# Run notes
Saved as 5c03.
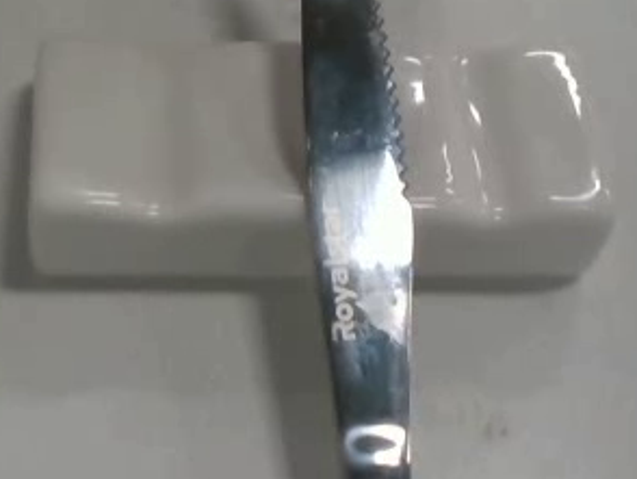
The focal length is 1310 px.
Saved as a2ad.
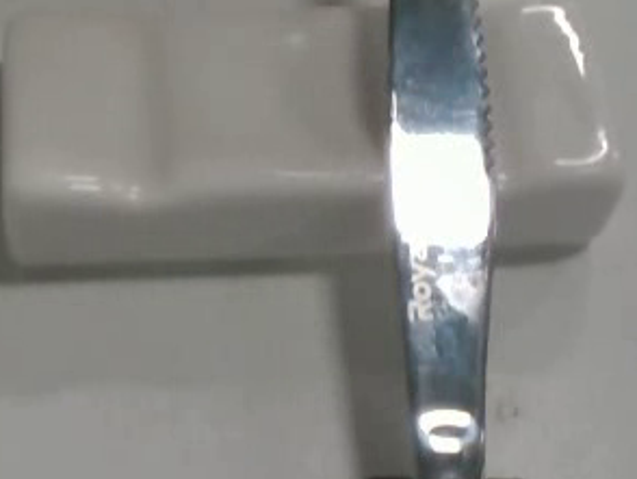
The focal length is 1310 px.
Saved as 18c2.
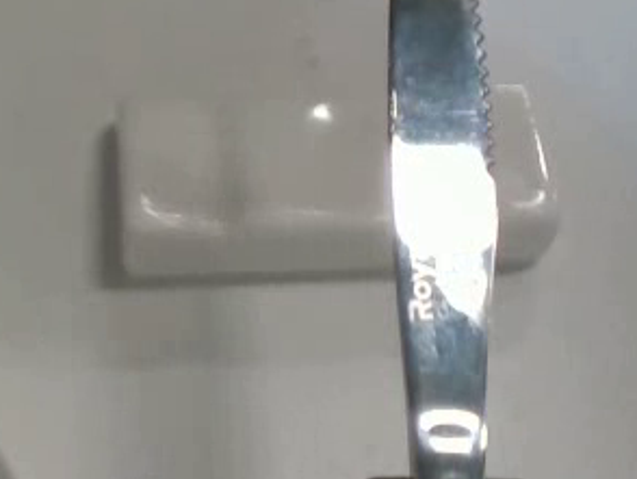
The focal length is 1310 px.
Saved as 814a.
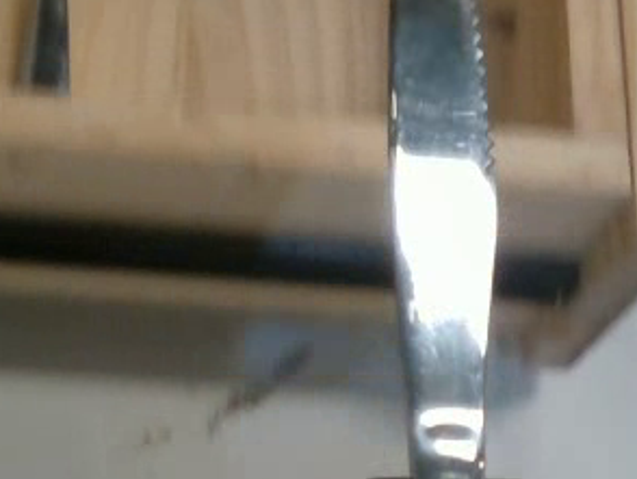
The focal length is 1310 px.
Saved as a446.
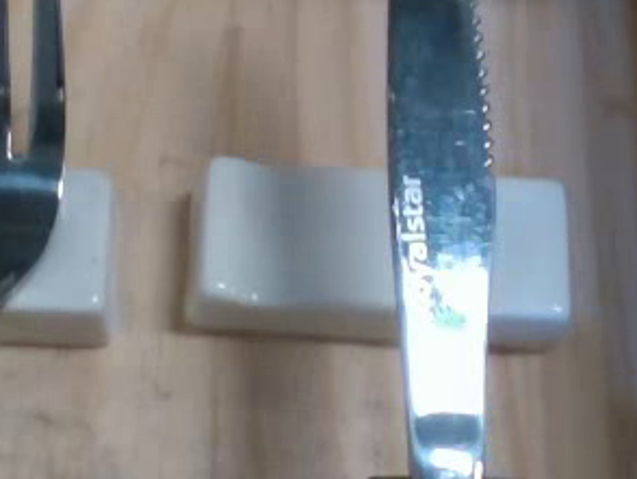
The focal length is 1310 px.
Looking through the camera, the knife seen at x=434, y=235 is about 0.181 meters away.
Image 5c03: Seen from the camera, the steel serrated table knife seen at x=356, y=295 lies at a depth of 0.224 meters.
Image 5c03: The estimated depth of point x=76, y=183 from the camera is 0.218 meters.
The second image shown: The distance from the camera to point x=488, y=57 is 0.230 meters.
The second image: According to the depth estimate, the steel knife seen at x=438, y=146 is 0.196 meters from the camera.
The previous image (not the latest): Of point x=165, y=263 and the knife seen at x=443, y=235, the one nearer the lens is the knife seen at x=443, y=235.
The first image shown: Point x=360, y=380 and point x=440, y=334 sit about 0.023 meters from each other.
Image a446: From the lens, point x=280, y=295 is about 0.253 meters away.
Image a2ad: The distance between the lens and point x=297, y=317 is 0.221 meters.
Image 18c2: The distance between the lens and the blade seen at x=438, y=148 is 0.186 meters.
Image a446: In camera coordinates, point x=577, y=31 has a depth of 0.303 meters.
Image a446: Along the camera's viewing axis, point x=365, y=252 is 0.258 meters out.
